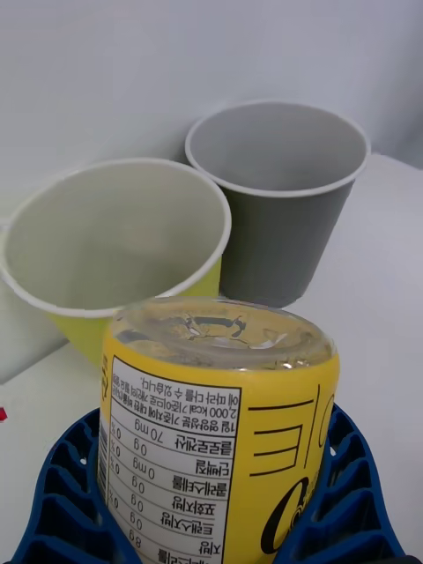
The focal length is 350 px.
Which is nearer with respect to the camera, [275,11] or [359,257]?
[275,11]

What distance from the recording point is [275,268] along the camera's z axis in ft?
1.413

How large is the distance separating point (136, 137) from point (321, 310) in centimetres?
34.3

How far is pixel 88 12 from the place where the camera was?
29.7cm

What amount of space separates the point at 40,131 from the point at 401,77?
0.715 meters

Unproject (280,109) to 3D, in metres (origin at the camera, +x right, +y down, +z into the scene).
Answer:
(0.094, -0.234, 0.462)

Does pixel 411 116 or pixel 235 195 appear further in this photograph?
pixel 411 116

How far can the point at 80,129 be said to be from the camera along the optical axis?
34.7 cm

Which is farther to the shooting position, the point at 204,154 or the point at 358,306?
the point at 358,306

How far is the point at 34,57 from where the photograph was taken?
0.947ft

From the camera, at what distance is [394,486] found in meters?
0.350

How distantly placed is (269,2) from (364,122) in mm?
380

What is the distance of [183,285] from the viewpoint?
0.841ft

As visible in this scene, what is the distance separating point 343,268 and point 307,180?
158 millimetres

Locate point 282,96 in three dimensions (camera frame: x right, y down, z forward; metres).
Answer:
(0.107, -0.278, 0.511)

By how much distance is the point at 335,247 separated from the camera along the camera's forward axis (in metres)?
0.602

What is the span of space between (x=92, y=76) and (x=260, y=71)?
23.6 cm

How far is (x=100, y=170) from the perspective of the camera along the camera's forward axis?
37.0cm

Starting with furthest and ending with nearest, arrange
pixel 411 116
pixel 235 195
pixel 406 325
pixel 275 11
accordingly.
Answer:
pixel 411 116 > pixel 406 325 > pixel 275 11 > pixel 235 195

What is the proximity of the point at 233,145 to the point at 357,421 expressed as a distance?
38.4 cm

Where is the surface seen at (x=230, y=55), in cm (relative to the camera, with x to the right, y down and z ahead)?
(2.4, -27.5, 41.3)

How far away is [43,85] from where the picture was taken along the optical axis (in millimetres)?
304

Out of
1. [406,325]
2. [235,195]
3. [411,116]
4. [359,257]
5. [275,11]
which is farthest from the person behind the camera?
[411,116]
